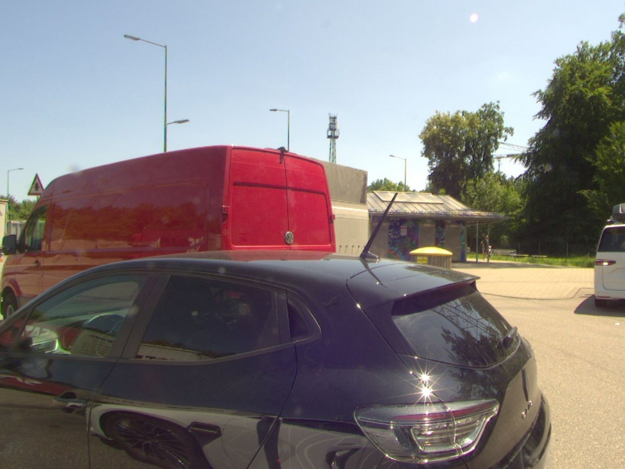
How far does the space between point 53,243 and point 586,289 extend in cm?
1445

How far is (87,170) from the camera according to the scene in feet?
23.9

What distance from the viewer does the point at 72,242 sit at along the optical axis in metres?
7.22

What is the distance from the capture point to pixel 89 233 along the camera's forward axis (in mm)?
6886

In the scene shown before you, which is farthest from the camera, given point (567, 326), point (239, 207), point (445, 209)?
point (445, 209)

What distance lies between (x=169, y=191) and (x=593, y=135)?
51.6 m

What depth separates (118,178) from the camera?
6.58 metres

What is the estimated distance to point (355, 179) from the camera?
9236mm

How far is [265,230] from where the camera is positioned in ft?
17.6

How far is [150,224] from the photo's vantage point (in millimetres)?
5891

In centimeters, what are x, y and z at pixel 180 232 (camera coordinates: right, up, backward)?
(-143, 2, -548)

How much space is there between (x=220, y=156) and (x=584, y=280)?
16.7 metres

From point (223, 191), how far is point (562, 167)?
167ft

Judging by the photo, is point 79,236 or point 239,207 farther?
point 79,236

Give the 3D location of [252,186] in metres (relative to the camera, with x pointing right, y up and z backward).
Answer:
(-0.64, 0.49, -5.29)

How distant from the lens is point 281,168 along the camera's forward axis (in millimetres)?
5598

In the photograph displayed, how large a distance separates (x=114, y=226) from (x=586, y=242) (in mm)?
49387

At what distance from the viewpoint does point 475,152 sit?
6276cm

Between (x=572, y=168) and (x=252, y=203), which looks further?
(x=572, y=168)

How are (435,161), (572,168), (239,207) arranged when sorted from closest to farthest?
(239,207), (572,168), (435,161)

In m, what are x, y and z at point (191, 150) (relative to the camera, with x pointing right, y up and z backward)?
(-1.34, 0.90, -5.55)

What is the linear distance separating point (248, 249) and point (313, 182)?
4.28 ft

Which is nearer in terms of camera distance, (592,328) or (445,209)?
(592,328)
